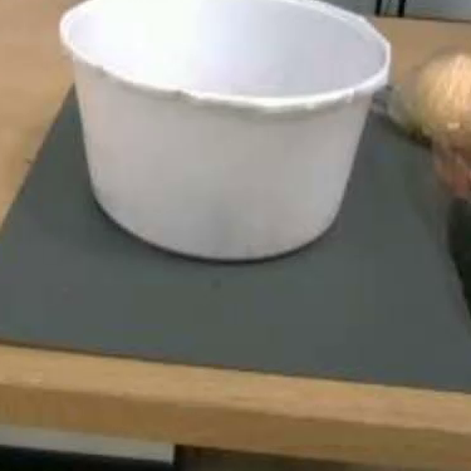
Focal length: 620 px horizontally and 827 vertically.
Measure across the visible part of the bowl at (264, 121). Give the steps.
Actual span ≈ 18.2 cm
Opposite edges: (79, 121), (366, 121)
Apparent span = 366 − 79 = 287 px
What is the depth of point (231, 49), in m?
0.531
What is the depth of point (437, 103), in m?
0.518
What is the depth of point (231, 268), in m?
0.391
